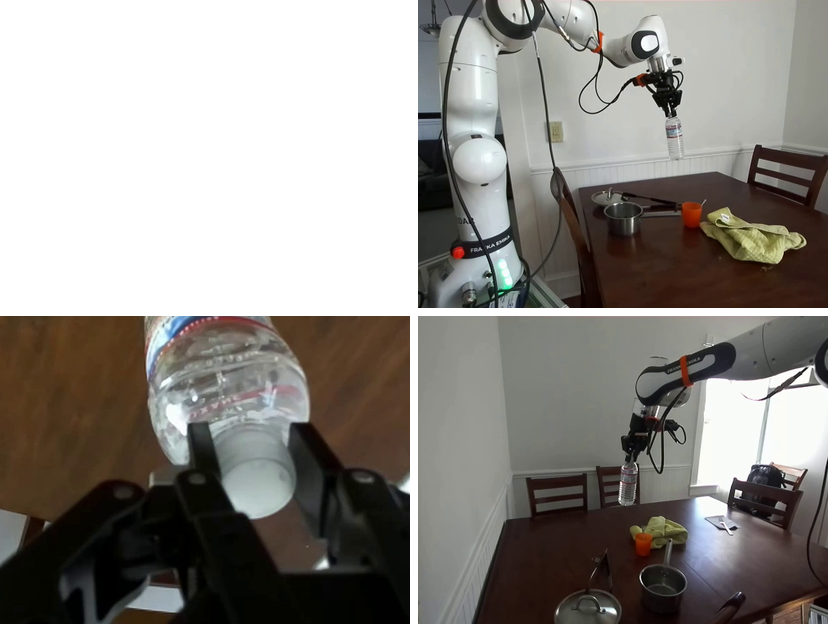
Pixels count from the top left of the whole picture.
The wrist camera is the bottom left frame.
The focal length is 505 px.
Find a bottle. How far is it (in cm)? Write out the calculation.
Position in the image: (218, 334)
Edge pixels: (152, 426), (284, 341)
Span in the image = sqrt((284 - 152)**2 + (426 - 341)**2) = 157 px
Actual span ~ 6.2 cm
Depth = focal length * actual span / span in the image = 505 * 6.2 / 157 = 19.9 cm
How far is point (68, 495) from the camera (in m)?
0.806
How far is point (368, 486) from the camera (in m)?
0.123
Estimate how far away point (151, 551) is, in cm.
11.9
